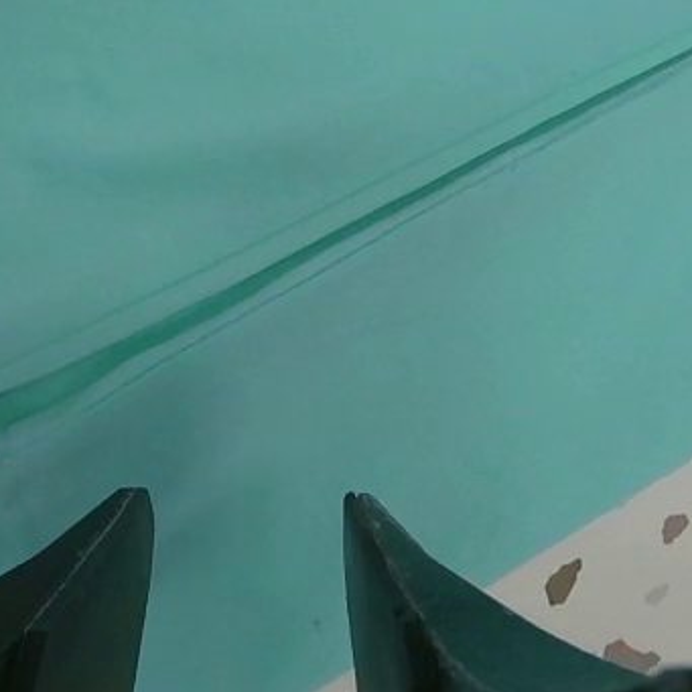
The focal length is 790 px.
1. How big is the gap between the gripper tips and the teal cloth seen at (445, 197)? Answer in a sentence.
The Euclidean distance from the gripper fingertips to the teal cloth seen at (445, 197) is 4.2 inches.
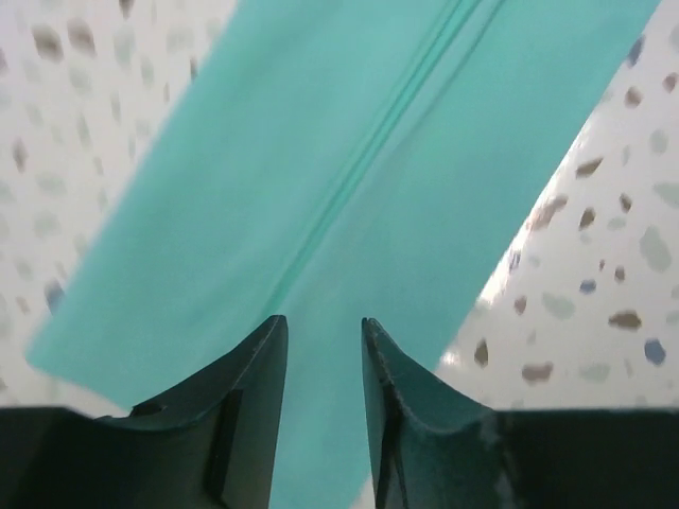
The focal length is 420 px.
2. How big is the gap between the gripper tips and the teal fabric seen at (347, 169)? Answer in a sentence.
The Euclidean distance from the gripper fingertips to the teal fabric seen at (347, 169) is 5.3 inches.
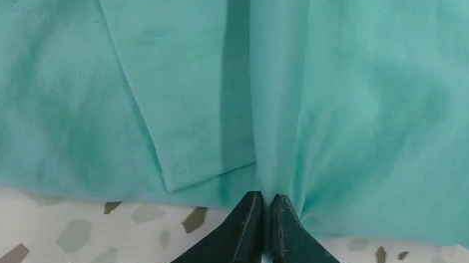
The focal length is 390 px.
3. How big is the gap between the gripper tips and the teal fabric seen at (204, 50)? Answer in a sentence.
The Euclidean distance from the gripper fingertips to the teal fabric seen at (204, 50) is 3.1 inches.
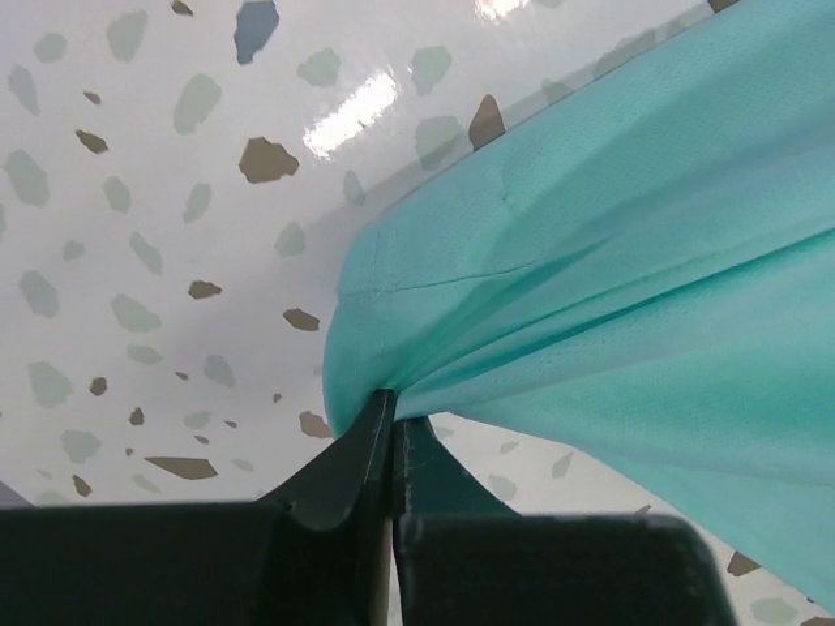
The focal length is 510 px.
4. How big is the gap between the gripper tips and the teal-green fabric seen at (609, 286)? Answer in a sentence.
The Euclidean distance from the gripper fingertips to the teal-green fabric seen at (609, 286) is 3.0 inches.
